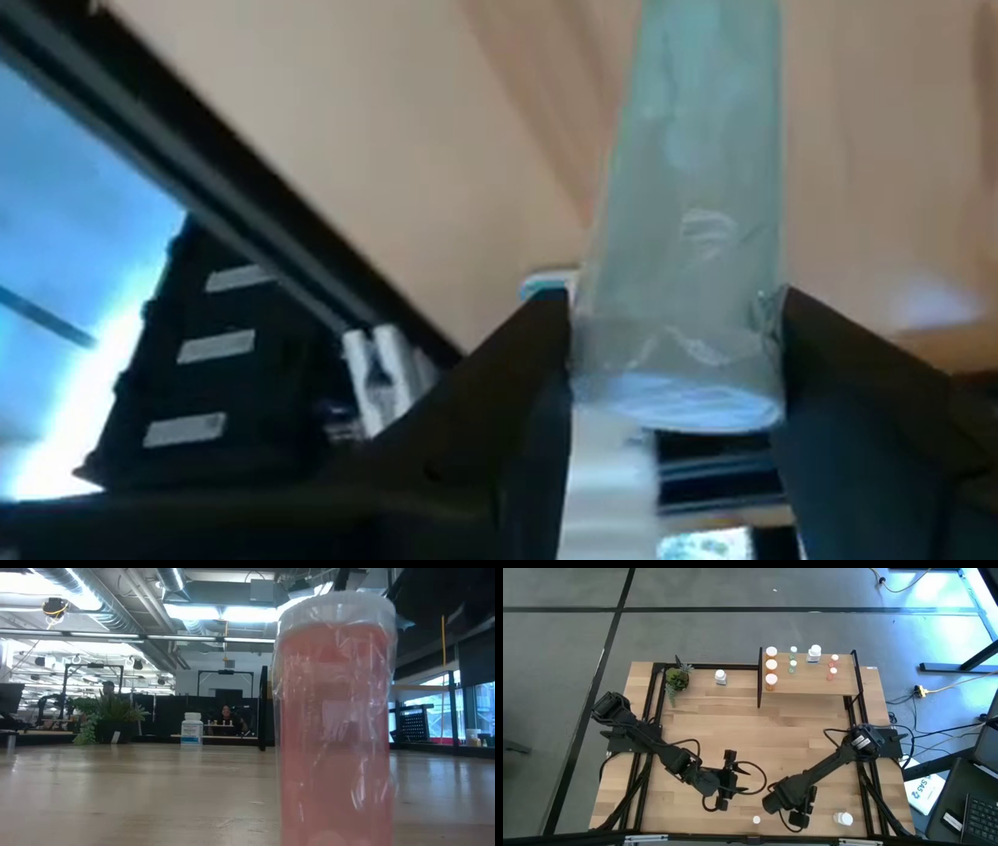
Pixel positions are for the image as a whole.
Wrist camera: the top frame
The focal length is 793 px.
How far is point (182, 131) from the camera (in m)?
0.19
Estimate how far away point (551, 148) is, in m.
0.20
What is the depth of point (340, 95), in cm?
18.4
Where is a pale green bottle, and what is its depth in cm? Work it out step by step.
Pixel: (676, 195)
Endpoints: (599, 202), (783, 202)
Size in the image = 783 - 599 = 184 px
True size ≈ 2.4 cm
Distance = focal length × true size / size in the image = 793 × 2.4 / 184 = 10.3 cm
